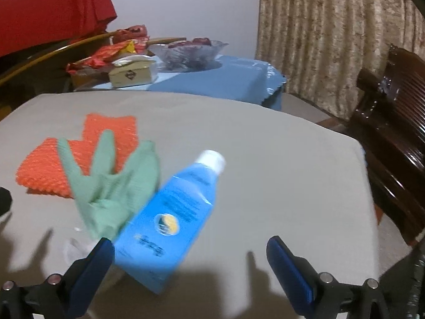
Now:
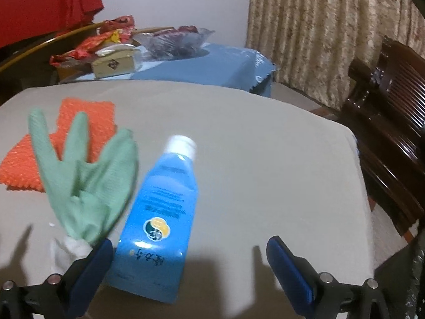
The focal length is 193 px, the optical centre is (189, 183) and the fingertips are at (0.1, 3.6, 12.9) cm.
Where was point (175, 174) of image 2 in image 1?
[197, 183]
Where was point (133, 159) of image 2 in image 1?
[156, 170]
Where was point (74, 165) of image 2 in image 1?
[100, 178]
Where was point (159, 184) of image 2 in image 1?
[179, 186]
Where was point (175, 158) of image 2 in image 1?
[202, 169]
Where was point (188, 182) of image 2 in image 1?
[207, 194]
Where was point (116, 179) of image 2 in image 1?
[138, 188]
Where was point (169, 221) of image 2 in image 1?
[181, 222]
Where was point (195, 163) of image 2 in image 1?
[219, 177]
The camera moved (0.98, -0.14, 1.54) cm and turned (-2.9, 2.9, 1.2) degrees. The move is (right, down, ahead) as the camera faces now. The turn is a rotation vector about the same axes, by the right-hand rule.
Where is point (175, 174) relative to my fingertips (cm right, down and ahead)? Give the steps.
In image 1: (197, 183)
Lens distortion: small
Without the rotation = (197, 183) rotated by (2.9, -2.9, -1.2) degrees = (187, 173)
Shift in x = 187 - 175 = 12 px
Pixels from centre = 187 - 189 = -2 px
Depth = (focal length * move right - pixels from centre * move ahead) / shift = (193 * 0.98 - (-2) * 1.54) / 12 = (189.14 - (-3.08)) / 12 = 192.22 / 12 = 16.0 cm
Right of the camera = (x - centre x) * depth / focal length = (175 - 189) * 16.0 / 193 = -1.2 cm
Down from the camera = (y - centre y) * depth / focal length = (174 - 183) * 16.0 / 193 = -0.7 cm
Offset = (right, down, depth) - fingertips = (-1.2, -0.7, 16.0) - (0.1, 3.6, 12.9) = (-1.3, -4.3, 3.1) cm
Is that point where the fingertips would close? no
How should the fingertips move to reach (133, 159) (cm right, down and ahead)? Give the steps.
In image 1: (156, 170)
Lens distortion: too large to triangulate
Estimated depth ~ 16.6 cm
Right of the camera ~ -5.0 cm
Down from the camera ~ -2.2 cm
Offset = (right, down, depth) - fingertips = (-5.0, -2.2, 16.6) - (0.1, 3.6, 12.9) = (-5.1, -5.8, 3.7) cm
Is that point where the fingertips would close? no
